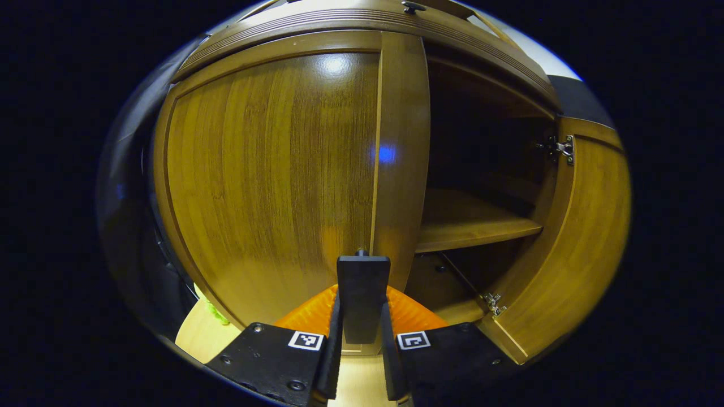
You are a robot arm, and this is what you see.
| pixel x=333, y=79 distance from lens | 98 mm |
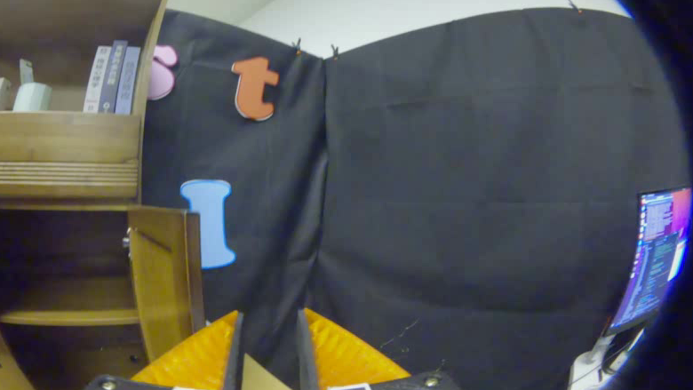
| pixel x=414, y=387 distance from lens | 65 mm |
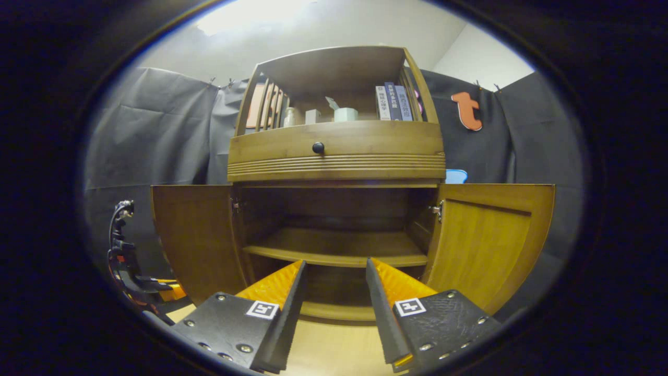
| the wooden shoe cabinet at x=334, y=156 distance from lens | 236 mm |
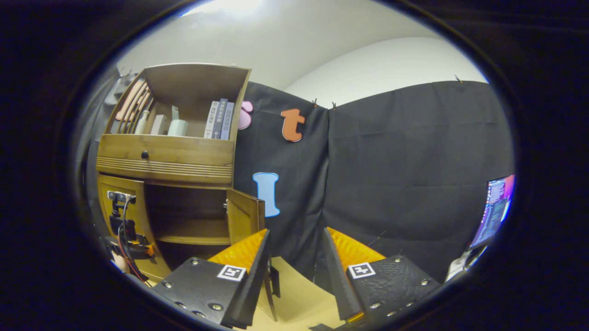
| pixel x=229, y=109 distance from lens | 394 mm |
